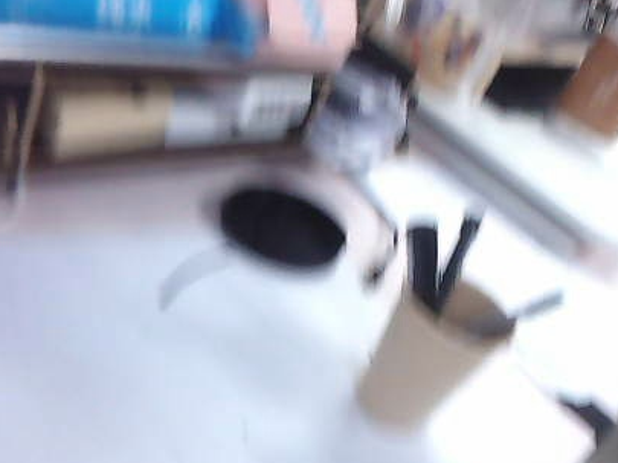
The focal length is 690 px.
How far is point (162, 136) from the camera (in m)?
0.49
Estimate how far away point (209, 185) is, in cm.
55.4
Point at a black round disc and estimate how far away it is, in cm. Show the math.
Pixel: (273, 223)
Endpoints: (224, 199), (336, 255)
Apparent size = √((336 − 224)² + (255 − 199)²) = 125 px
True size ≈ 9.5 cm
Distance = focal length × true size / apparent size = 690 × 9.5 / 125 = 52.4 cm
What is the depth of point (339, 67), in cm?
57.8
